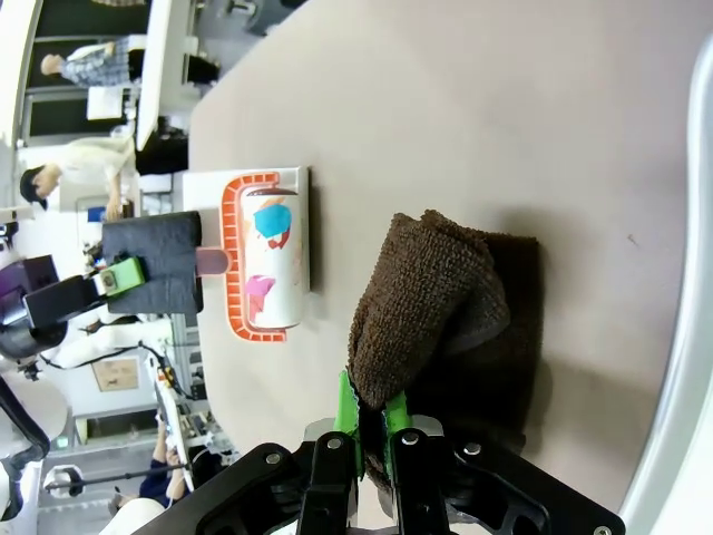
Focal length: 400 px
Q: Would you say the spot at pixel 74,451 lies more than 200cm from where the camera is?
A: Yes.
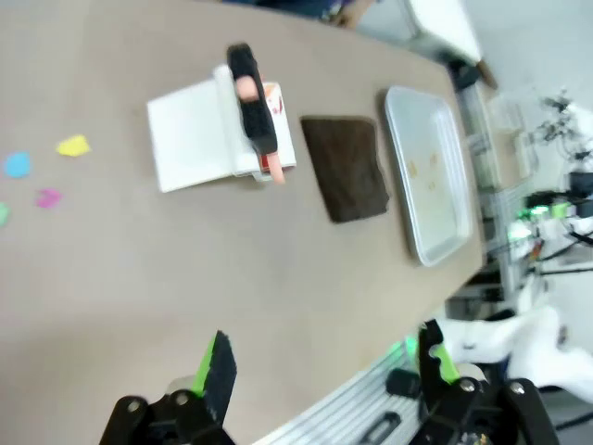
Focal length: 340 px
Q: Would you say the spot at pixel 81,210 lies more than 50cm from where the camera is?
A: No.
